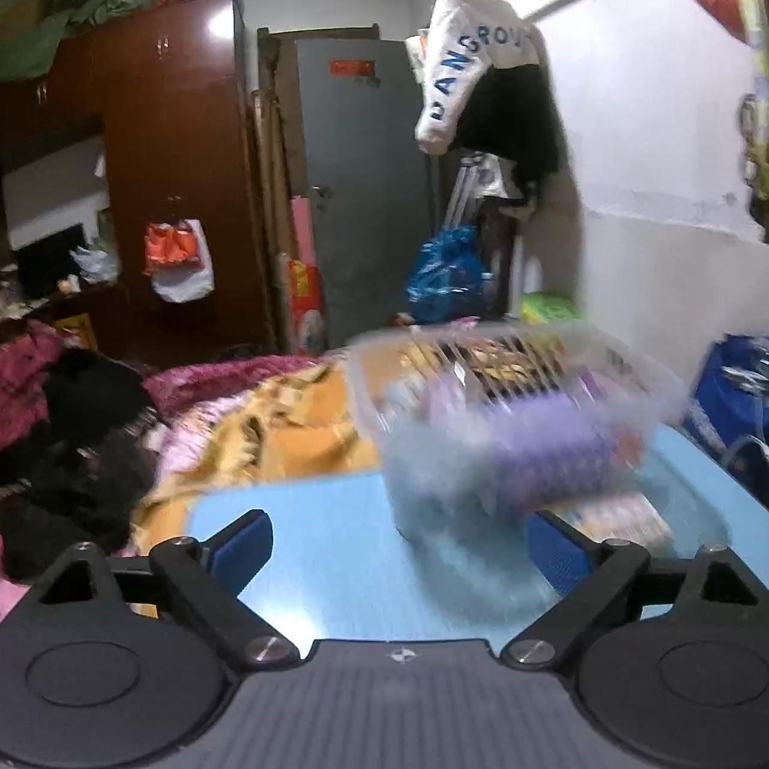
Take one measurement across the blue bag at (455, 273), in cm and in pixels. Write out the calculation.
Real size ≈ 30.2 cm
Endpoints: (409, 283), (485, 268)
Size in pixels = √((485 - 409)² + (283 - 268)²) = 77 px
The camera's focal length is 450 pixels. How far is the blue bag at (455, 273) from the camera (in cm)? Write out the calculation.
Distance from the camera = focal length × real size / size in pixels = 450 × 30.2 / 77 = 176.5 cm
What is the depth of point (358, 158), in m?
2.332
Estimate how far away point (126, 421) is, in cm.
109.1
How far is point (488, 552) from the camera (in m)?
0.359
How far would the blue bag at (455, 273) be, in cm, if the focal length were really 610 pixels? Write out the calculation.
Distance from the camera = focal length × real size / size in pixels = 610 × 30.2 / 77 = 239.2 cm
